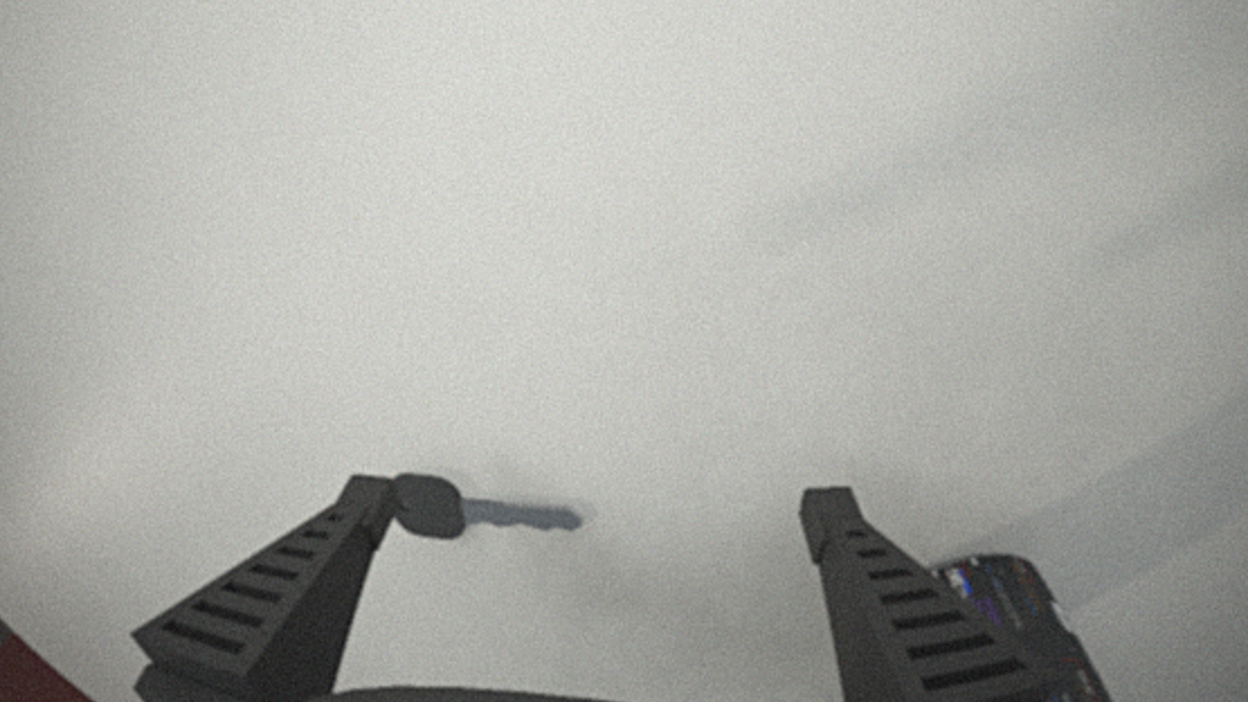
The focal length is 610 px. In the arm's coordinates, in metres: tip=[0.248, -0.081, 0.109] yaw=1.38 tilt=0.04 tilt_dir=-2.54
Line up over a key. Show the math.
Key: at (455, 511)
Spot straight below the gripper: (610, 402)
Error right in the picture ≈ -0.045 m
Error up in the picture ≈ -0.037 m
Picture right, in the arm's axes = (cos(yaw), sin(yaw)) = (cos(1.38), sin(1.38)) = (0.190, 0.982)
Picture up, in the arm's axes = (-sin(yaw), cos(yaw)) = (-0.982, 0.190)
Move = error right × picture right + error up × picture up = -0.045 × (0.190, 0.982) + (-0.037) × (-0.982, 0.190) = (0.028, -0.051) m
New position = tip + move = (0.248, -0.081) + (0.028, -0.051) = (0.276, -0.132) m
Length of the move = √(0.028² + (-0.051)²) = 0.058 m
Already lined up (within 0.02 m)? 0.058 ≥ 0.02, so no
